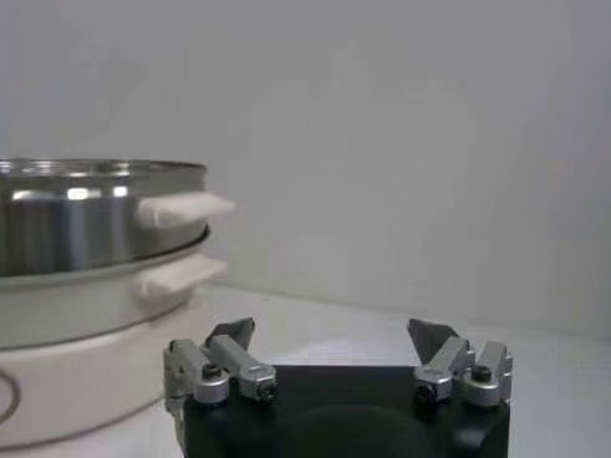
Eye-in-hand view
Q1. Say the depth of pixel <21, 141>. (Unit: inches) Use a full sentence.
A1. The range from the camera to pixel <21, 141> is 32.0 in.

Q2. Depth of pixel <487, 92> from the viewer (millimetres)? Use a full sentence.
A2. Looking through the camera, pixel <487, 92> is about 542 mm away.

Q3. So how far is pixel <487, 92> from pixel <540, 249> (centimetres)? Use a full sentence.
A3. The estimated distance from pixel <540, 249> to pixel <487, 92> is 22.8 cm.

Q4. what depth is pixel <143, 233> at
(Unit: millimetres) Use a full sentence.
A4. The depth of pixel <143, 233> is 339 mm.

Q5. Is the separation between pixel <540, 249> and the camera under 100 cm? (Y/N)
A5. Y.

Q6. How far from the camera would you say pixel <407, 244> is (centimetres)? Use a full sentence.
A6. The estimated depth of pixel <407, 244> from the camera is 61.5 cm.

